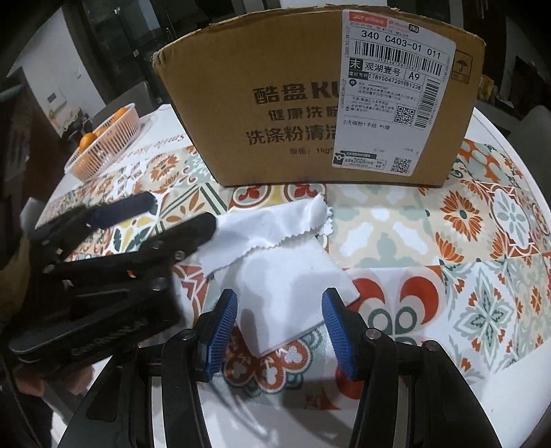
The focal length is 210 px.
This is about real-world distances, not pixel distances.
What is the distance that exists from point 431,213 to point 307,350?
151mm

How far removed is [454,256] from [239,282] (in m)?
0.172

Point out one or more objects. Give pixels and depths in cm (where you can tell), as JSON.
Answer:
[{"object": "patterned tile-print tablecloth", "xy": [482, 241]}, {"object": "cardboard box", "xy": [303, 103], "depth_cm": 12.0}, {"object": "white cloth", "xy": [293, 276], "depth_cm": 14.6}]

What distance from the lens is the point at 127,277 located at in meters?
0.074

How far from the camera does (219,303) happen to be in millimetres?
106

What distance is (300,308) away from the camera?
13.5 cm

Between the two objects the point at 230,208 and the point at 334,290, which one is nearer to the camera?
the point at 334,290

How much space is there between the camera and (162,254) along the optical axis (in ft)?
0.282

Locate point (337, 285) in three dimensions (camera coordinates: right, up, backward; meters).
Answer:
(0.039, -0.032, -0.136)

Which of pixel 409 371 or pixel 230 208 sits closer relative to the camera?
pixel 409 371

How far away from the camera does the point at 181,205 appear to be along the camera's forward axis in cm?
21.3

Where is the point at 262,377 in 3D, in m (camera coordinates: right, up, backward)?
(-0.010, -0.091, -0.116)

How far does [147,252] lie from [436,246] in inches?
7.58

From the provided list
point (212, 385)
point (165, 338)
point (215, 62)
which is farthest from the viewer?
point (165, 338)

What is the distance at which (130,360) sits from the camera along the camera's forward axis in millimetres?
58

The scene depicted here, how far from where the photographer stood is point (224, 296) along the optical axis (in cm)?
11.3

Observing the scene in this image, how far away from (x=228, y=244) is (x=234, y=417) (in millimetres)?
132

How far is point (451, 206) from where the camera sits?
0.149m
